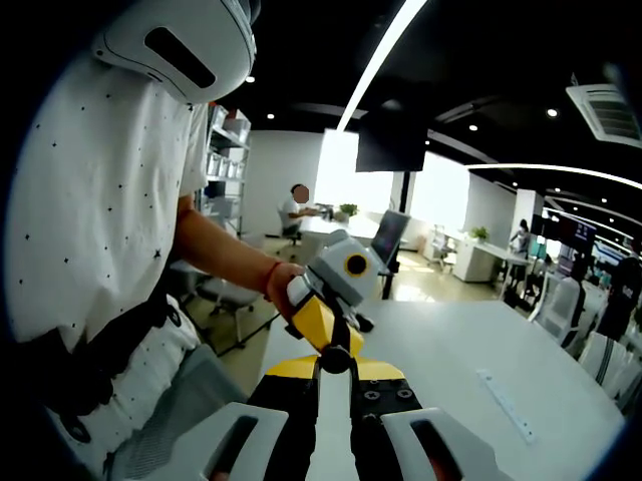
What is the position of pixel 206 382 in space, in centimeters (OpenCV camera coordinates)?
(-20.1, 20.3, 25.6)

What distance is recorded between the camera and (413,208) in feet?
15.129

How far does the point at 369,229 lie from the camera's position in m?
2.635

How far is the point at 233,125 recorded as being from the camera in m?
2.103

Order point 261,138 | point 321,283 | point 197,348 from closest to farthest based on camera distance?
point 321,283, point 197,348, point 261,138

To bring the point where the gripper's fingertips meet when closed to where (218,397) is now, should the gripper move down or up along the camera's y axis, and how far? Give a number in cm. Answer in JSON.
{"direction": "down", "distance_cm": 17.6}

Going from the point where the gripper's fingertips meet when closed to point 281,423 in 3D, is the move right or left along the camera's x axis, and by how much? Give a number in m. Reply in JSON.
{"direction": "left", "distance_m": 0.019}

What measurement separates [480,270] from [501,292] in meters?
0.653

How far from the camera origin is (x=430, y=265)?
14.133ft

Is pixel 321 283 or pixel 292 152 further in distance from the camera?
pixel 292 152

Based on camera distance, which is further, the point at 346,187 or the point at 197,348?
the point at 346,187

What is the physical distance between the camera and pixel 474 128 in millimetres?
2333

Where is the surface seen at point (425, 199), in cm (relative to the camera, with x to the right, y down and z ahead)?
(223.8, -134.5, 456.1)

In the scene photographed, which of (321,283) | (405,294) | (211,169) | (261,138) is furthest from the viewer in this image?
(261,138)

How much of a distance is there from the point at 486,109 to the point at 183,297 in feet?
15.923

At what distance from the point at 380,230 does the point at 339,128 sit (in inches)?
138.20

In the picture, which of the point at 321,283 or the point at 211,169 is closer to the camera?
the point at 321,283

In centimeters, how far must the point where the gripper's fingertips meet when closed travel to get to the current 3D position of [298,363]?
4.2

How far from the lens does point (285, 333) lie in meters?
0.563

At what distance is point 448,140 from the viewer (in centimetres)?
342.4

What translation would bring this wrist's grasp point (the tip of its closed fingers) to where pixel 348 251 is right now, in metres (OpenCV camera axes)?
(0.016, -0.068, 0.121)

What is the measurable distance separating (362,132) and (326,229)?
129.0 centimetres

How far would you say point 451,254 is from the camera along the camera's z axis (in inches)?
161.14

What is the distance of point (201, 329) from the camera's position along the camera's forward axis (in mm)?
1411

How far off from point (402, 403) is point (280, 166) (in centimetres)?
443.9

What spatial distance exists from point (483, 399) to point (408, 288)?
2.750 meters

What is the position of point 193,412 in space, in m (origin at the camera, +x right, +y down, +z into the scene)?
(-0.206, 0.232, 0.202)
